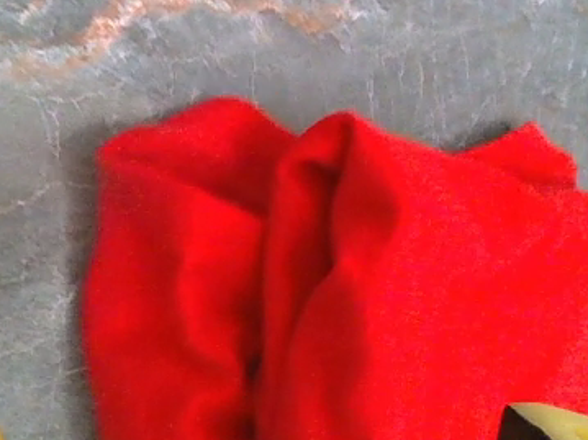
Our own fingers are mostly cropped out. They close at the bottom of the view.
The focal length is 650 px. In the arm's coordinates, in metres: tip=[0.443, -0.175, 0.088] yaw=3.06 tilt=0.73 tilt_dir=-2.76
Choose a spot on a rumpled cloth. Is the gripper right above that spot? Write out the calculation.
Rumpled cloth: at (348, 331)
Where the gripper would land: (57, 316)
Gap right in the image ≈ 0.052 m
Gap up in the image ≈ -0.004 m
Image right, in the arm's axes = (cos(yaw), sin(yaw)) = (cos(3.06), sin(3.06)) = (-0.997, 0.082)
Image up, in the arm's axes = (-sin(yaw), cos(yaw)) = (-0.082, -0.997)
Move = gap right · image right + gap up · image up = 0.052 · (-0.997, 0.082) + (-0.004) · (-0.082, -0.997) = (-0.052, 0.008) m
New position = tip + move = (0.443, -0.175) + (-0.052, 0.008) = (0.391, -0.167) m
Distance to move = √((-0.052)² + 0.008²) = 0.053 m
Lined up (within 0.02 m)? 0.053 ≥ 0.02, so no
